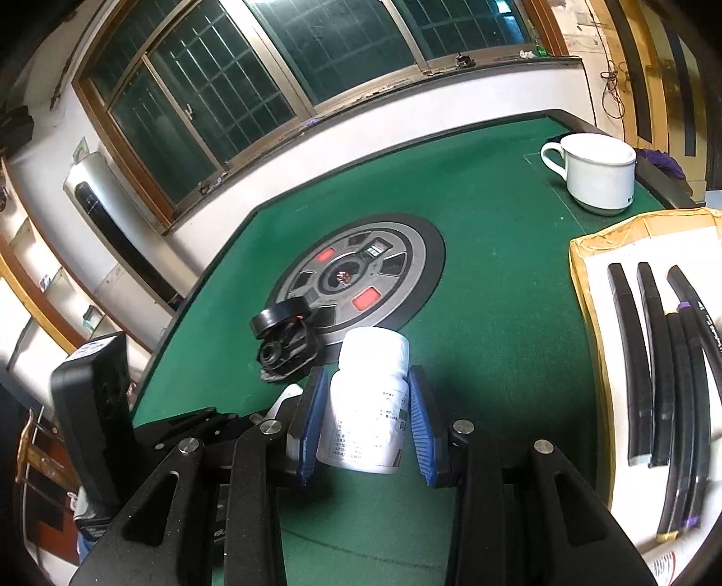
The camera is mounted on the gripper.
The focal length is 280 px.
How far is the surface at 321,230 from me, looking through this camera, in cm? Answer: Looks like 42.3 cm.
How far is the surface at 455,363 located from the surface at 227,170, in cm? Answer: Roughly 166.3 cm.
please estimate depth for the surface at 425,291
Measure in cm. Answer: Somewhere near 23.8 cm.
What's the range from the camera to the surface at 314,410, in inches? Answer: I'd estimate 3.5 in.
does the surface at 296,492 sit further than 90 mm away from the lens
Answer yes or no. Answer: yes
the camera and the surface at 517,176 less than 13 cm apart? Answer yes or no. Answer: no
